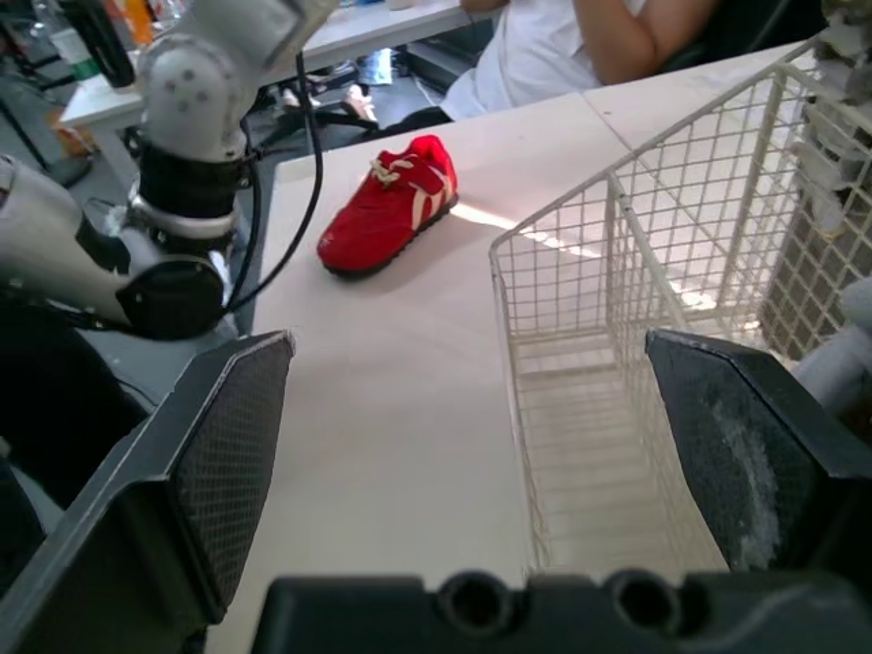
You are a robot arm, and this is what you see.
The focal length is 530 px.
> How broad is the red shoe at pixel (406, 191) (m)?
Around 0.072 meters.
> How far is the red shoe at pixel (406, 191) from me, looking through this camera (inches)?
Around 18.6 inches.
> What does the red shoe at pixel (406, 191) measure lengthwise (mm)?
Around 155 millimeters.
